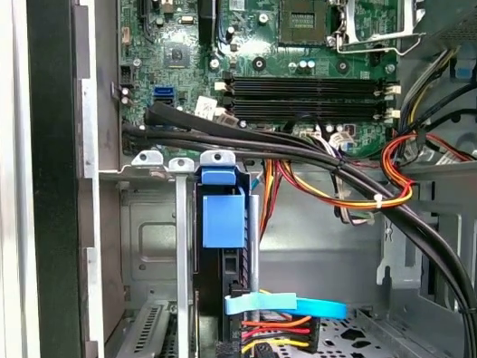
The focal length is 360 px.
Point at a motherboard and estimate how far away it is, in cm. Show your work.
Position in the image: (257, 53)
Edge pixels: (120, 56), (394, 80)
Span in pixels = sqrt((394 - 120)^2 + (80 - 56)^2) = 275 px
Actual span ≈ 24.3 cm
Depth = focal length * actual span / span in pixels = 360 * 24.3 / 275 = 31.8 cm
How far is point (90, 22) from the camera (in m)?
0.159
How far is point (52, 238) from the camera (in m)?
0.158
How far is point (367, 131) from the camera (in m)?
0.324
